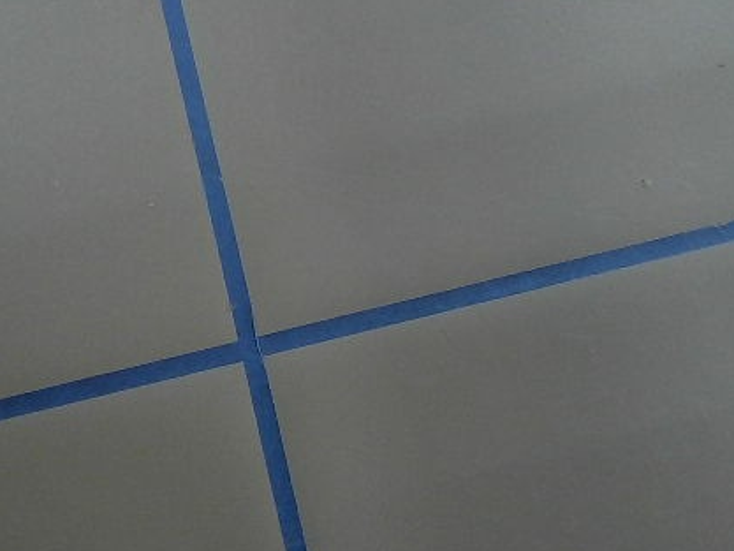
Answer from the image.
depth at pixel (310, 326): 39.7 centimeters
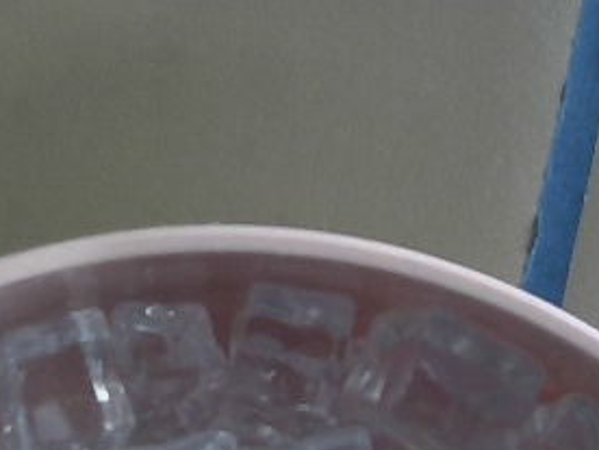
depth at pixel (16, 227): 23.4 centimeters
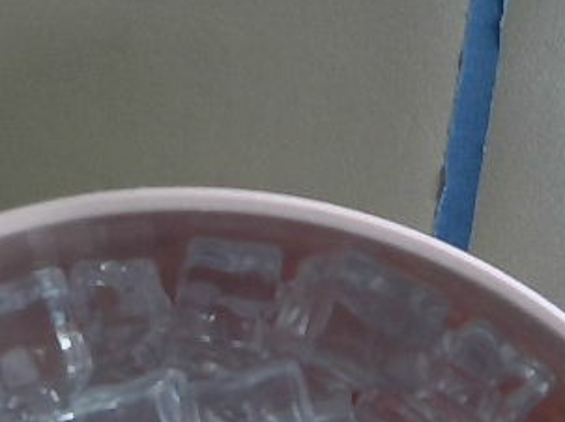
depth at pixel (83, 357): 17.9 centimeters
